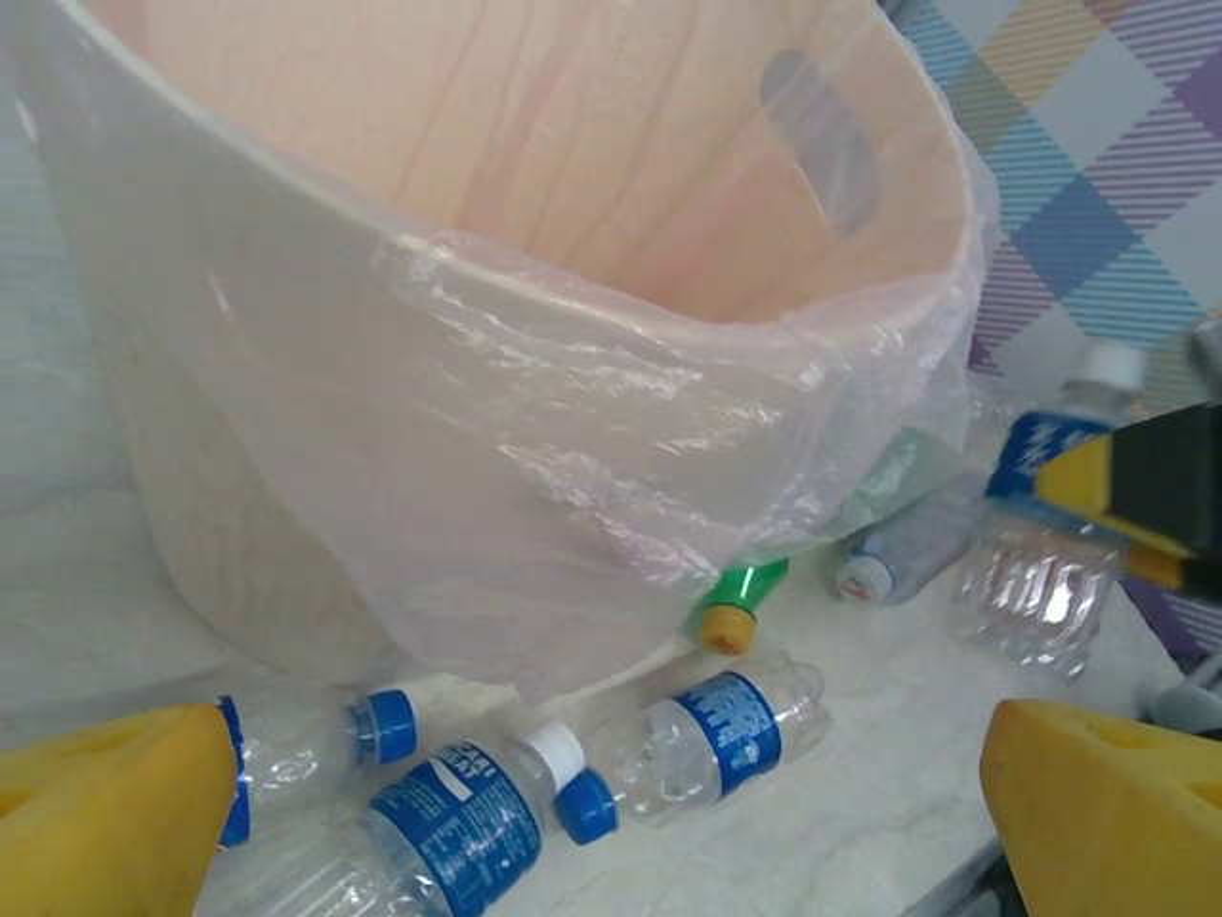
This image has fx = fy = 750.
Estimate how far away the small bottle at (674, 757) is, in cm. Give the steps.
True size ≈ 15.4 cm
Edges: (557, 814), (822, 687)
Size in the image = √((822 - 557)² + (814 - 687)²) = 294 px
Depth = focal length × true size / size in the image = 750 × 15.4 / 294 = 39.3 cm
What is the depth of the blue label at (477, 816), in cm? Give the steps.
True size ≈ 4.4 cm
Edges: (422, 859), (516, 787)
Size in the image = √((516 - 422)² + (859 - 787)²) = 118 px
Depth = focal length × true size / size in the image = 750 × 4.4 / 118 = 28.0 cm
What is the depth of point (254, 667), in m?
0.35
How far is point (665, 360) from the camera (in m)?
0.12
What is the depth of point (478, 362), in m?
0.12
